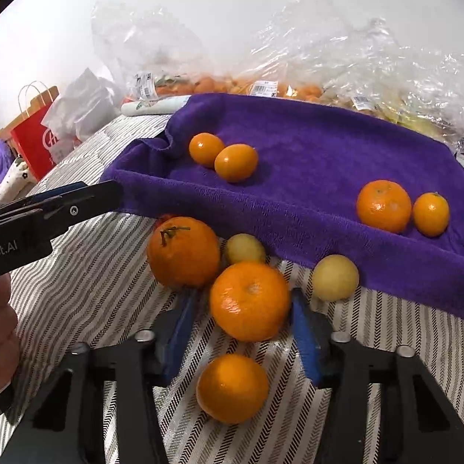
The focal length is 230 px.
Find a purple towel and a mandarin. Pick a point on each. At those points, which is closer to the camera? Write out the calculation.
Purple towel: at (331, 156), depth ≈ 21.8 cm
Mandarin: at (249, 301), depth ≈ 10.0 cm
Depths: 10.0 < 21.8
Closer to the camera: mandarin
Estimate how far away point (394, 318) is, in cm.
11.3
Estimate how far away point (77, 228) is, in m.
0.18
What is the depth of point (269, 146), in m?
0.23
